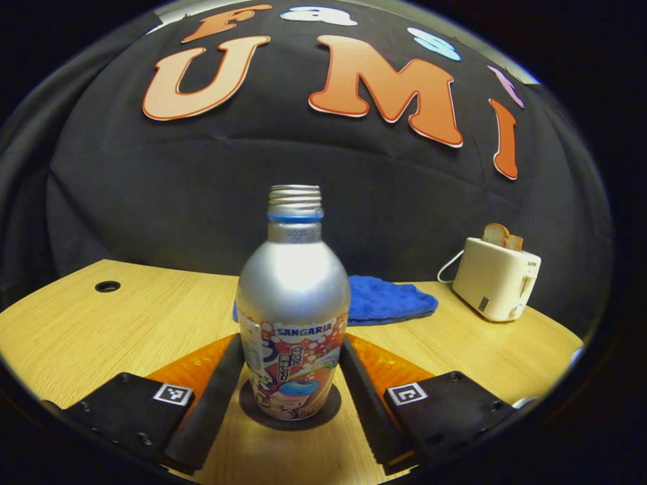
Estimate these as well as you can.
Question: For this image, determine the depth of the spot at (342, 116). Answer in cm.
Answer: Looks like 33.6 cm.

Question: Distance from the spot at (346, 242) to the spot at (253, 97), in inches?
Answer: roughly 14.6 in

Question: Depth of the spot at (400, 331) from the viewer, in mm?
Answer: Roughly 288 mm.

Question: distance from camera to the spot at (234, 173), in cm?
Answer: Looks like 33.7 cm.

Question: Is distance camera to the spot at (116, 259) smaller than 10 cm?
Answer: No

